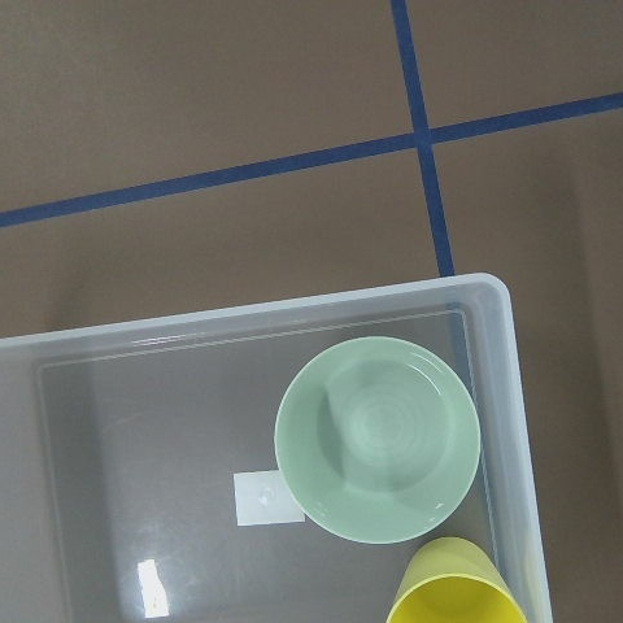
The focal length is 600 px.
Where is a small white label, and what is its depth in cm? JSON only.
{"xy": [269, 497], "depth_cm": 39.7}
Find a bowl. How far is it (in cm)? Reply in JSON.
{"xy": [377, 439], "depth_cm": 38.8}
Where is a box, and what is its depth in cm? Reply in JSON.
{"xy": [134, 414], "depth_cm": 40.1}
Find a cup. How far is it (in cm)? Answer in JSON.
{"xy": [456, 591], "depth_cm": 37.1}
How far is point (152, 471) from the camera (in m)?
0.400
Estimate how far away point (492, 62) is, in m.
0.392
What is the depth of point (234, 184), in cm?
39.9
